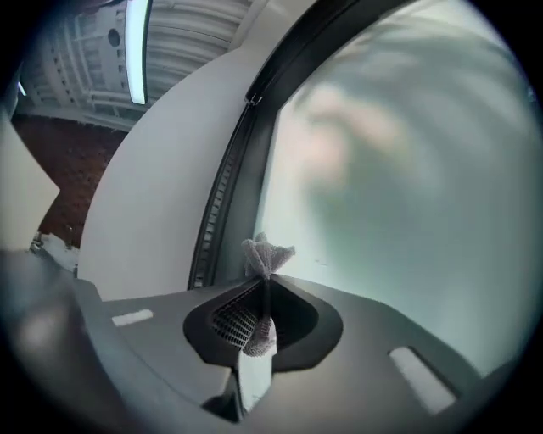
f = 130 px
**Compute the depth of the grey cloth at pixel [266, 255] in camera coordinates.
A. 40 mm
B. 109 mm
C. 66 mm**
B.

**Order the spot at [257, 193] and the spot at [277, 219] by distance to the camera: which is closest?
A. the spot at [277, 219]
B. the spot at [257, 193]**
A.

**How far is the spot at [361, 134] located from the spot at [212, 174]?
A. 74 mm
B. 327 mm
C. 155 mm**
B.

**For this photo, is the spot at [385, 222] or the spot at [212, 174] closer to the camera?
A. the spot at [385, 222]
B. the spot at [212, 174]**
A.

